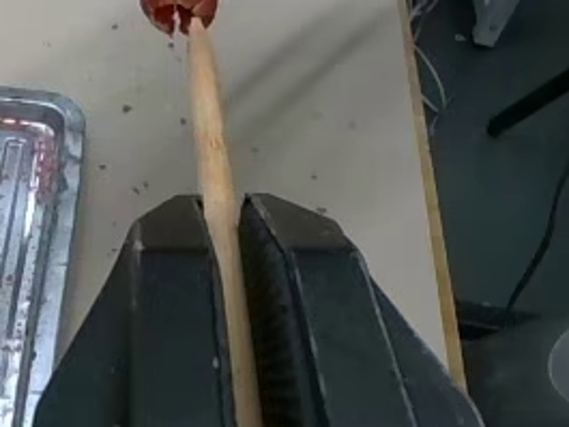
1. Estimate how far pixel <104, 144> lies from pixel <144, 95> in the physical scene. Measure in cm. Just the number.
3.7
2. What distance is pixel <293, 61> from the camera at? Measure in cm. Just the number.
40.2
3. What's the range from the camera to pixel <144, 95>? Measure in cm. Just the number.
36.2
4. Depth of pixel <104, 144> minus depth of pixel <458, 393>? Measure in cm. Just the number.
26.6
